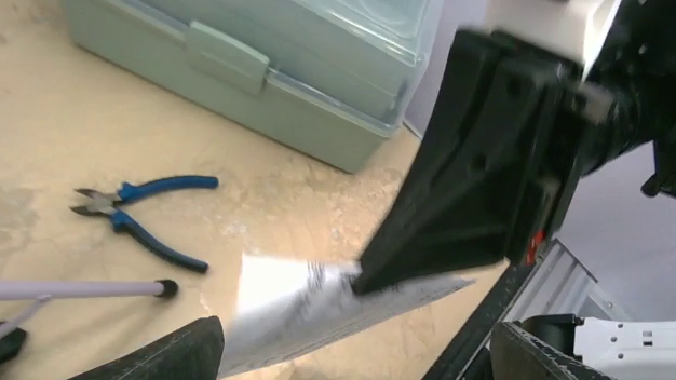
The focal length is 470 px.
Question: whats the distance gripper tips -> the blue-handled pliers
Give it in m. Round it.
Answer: About 0.44 metres.

